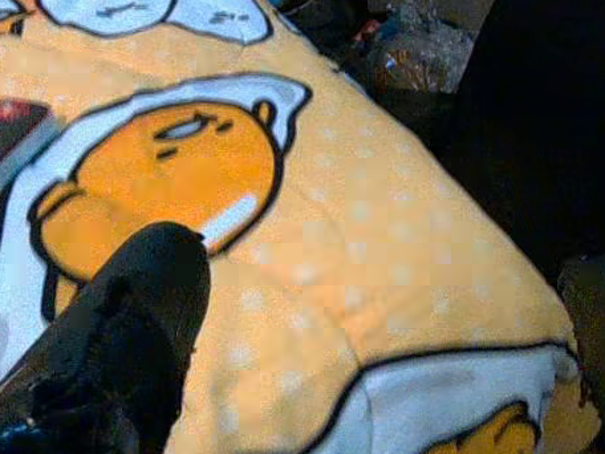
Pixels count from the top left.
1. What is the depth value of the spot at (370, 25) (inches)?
Maybe 44.7 in.
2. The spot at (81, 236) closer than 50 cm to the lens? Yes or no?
yes
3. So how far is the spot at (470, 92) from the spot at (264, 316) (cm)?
Estimated: 70.8 cm.
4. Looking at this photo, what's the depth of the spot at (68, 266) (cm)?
26.3 cm from the camera.
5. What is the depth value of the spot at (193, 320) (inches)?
Maybe 3.7 in.
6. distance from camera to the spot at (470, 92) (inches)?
33.3 in.
